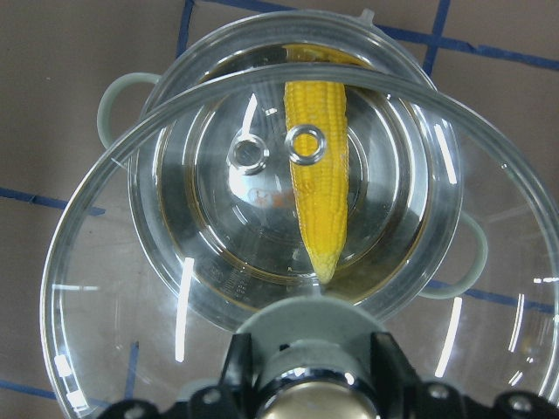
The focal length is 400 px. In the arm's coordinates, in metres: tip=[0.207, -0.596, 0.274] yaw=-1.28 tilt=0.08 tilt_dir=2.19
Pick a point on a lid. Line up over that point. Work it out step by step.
Lid: at (127, 332)
Where the gripper would land: (312, 358)
Gap right in the image ≈ -0.182 m
Gap up in the image ≈ -0.088 m, after correcting for the viewing angle (in raw pixels, the point is above the landing spot)
Image right, in the arm's axes = (cos(yaw), sin(yaw)) = (cos(-1.28), sin(-1.28)) = (0.287, -0.958)
Image up, in the arm's axes = (-sin(yaw), cos(yaw)) = (0.958, 0.287)
Move = gap right × image right + gap up × image up = -0.182 × (0.287, -0.958) + (-0.088) × (0.958, 0.287) = (-0.137, 0.149) m
Target = tip + move = (0.207, -0.596) + (-0.137, 0.149) = (0.070, -0.447) m
Length of the move = √((-0.137)² + 0.149²) = 0.202 m
Already lined up (within 0.02 m)? 0.202 ≥ 0.02, so no
